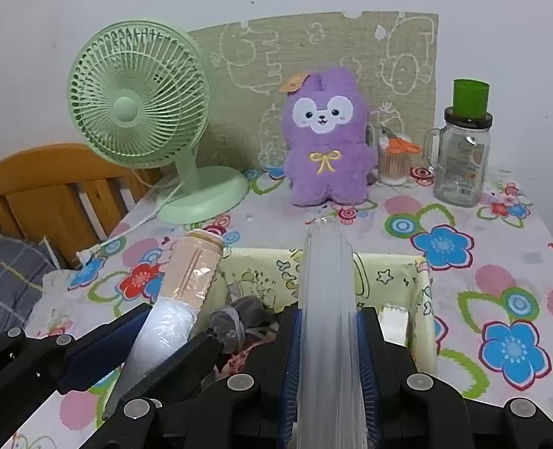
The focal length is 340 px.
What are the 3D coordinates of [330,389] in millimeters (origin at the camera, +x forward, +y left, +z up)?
(95, -15, -51)

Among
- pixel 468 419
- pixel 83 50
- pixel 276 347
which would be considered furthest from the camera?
pixel 83 50

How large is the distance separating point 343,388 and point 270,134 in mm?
565

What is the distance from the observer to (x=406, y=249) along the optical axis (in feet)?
1.313

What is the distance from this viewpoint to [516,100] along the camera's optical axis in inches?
17.92

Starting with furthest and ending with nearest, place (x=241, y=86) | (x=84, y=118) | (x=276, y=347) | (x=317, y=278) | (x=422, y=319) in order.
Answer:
1. (x=241, y=86)
2. (x=84, y=118)
3. (x=422, y=319)
4. (x=317, y=278)
5. (x=276, y=347)

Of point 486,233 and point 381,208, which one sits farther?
point 381,208

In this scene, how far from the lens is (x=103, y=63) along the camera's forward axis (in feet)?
1.179

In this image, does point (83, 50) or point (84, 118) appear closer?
point (83, 50)

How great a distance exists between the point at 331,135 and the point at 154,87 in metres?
0.255

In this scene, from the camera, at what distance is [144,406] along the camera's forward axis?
7.0 cm

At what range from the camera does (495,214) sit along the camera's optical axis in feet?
1.403

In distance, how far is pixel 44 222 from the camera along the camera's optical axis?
866 millimetres

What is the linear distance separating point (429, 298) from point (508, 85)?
18.68 inches

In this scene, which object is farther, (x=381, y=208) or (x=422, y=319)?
(x=381, y=208)

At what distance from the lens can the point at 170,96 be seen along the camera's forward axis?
1.274 ft

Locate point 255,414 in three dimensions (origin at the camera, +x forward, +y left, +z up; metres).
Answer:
(0.072, 0.006, -0.045)

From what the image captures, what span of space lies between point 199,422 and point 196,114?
0.409 metres

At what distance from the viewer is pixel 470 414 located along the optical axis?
0.062 metres

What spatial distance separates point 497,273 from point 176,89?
1.474 feet

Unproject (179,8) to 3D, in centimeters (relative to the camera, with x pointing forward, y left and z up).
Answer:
(50.3, 19.0, 38.6)

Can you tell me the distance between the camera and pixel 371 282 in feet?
0.885

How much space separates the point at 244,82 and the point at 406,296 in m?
0.468
